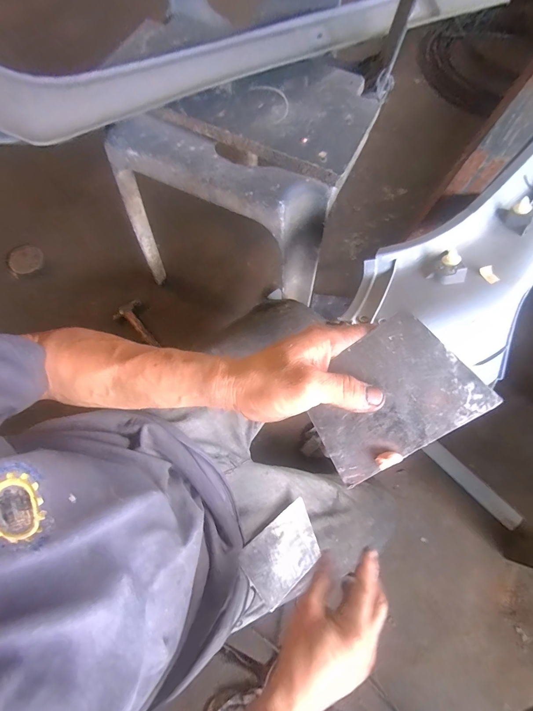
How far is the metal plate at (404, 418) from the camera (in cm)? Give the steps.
Opposite edges: (325, 455), (473, 372)
Real span ~ 12.4 cm
Span in the image = sqrt((473 - 325)**2 + (455 - 372)**2) = 170 px
Focal length ~ 320 px
Depth = focal length * real span / span in the image = 320 * 12.4 / 170 = 23.3 cm
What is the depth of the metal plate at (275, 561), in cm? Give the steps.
Opposite edges: (299, 498), (267, 612)
Real span ~ 16.4 cm
Span in the image = sqrt((299 - 267)**2 + (612 - 498)**2) = 118 px
Depth = focal length * real span / span in the image = 320 * 16.4 / 118 = 44.5 cm
